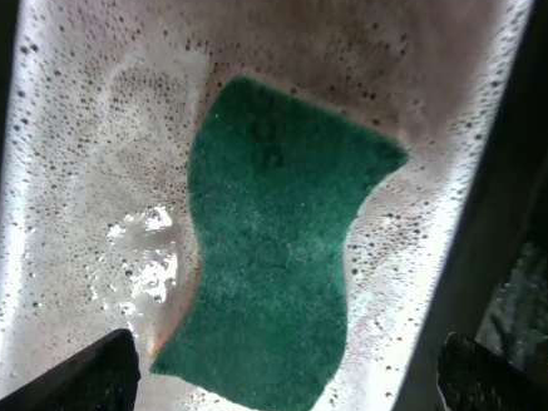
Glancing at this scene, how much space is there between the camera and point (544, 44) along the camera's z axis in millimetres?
150

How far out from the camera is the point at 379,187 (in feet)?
0.533

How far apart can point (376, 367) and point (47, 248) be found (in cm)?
14.8

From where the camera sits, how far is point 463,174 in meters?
0.162

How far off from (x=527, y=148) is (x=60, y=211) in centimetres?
18.7

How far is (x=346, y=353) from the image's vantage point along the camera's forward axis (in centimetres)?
17.9

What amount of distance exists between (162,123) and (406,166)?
0.096 m

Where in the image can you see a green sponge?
(275, 234)

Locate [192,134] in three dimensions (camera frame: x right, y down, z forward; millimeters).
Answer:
(-30, -27, 154)

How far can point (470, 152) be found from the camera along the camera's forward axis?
0.524 ft

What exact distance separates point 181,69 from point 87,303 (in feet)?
0.332

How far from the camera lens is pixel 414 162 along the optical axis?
161 millimetres

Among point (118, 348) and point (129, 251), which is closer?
point (118, 348)

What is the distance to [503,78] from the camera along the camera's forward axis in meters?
0.153

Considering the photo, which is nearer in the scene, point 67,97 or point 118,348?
point 118,348

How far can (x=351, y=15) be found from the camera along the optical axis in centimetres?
14.7

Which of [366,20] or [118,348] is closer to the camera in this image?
[118,348]

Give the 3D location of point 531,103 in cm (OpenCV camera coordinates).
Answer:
(10.2, -4.0, 15.7)
